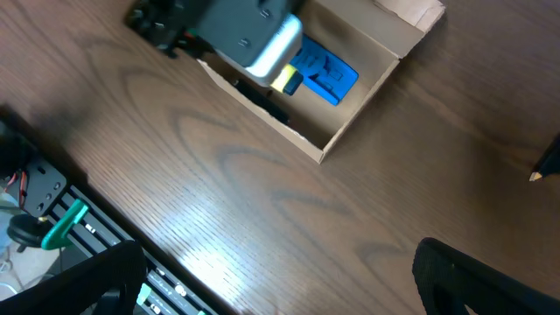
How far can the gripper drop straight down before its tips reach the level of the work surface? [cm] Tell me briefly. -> To bring its tips level with the work surface, the hand must descend 30.0 centimetres.
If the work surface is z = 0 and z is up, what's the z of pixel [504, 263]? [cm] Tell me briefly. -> Pixel [504, 263] is 0.0 centimetres above the work surface.
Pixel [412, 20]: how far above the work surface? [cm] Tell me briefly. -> Measured up from the work surface, pixel [412, 20] is at 2.0 centimetres.
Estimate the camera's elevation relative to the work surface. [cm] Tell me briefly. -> The lens's height over the work surface is 39.8 centimetres.
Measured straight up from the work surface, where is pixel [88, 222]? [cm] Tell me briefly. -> Pixel [88, 222] is 1.9 centimetres above the work surface.
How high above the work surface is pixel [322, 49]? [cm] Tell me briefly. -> Measured up from the work surface, pixel [322, 49] is at 2.9 centimetres.
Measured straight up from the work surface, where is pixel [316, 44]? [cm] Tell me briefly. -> Measured up from the work surface, pixel [316, 44] is at 2.9 centimetres.
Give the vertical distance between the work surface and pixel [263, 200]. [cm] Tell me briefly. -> Pixel [263, 200] is 0.0 centimetres above the work surface.
